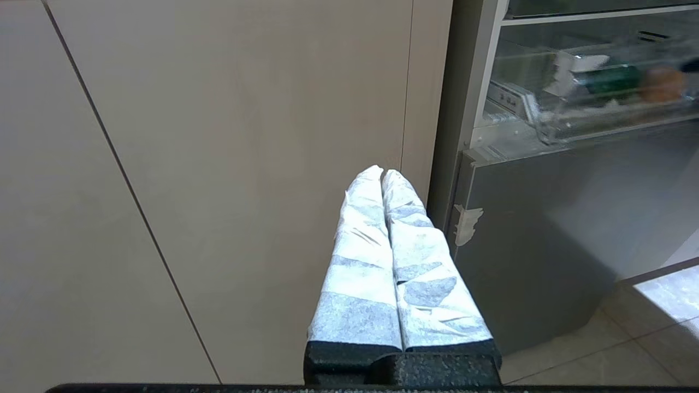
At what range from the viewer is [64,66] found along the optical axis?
456 mm

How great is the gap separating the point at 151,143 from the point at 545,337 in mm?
1311

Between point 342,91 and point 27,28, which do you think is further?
point 342,91

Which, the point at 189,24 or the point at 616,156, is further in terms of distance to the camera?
the point at 616,156

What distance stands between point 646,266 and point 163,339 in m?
1.692

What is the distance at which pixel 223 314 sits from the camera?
85.3 cm

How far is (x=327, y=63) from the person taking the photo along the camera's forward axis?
54.5 cm

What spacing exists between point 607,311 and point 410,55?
130.5cm

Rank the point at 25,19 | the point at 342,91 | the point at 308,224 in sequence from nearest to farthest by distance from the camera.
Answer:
the point at 25,19 → the point at 342,91 → the point at 308,224

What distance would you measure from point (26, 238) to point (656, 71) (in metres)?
1.225

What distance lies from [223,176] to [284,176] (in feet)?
0.345

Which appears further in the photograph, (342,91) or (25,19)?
(342,91)

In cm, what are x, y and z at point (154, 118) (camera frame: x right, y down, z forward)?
(-28.7, -13.1, 52.9)

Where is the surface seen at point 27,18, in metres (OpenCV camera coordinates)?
(-0.373, -0.221, 0.416)

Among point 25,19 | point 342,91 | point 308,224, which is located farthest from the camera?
point 308,224

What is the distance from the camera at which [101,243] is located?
639mm

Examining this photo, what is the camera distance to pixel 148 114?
523mm

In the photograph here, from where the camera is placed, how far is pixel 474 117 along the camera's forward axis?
660 millimetres

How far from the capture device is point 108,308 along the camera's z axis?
74.0 centimetres

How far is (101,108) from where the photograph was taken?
500 mm

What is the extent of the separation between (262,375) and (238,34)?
0.945 meters

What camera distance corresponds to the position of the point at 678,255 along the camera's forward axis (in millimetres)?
1394

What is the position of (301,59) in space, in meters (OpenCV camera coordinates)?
(-0.068, -0.219, 0.532)
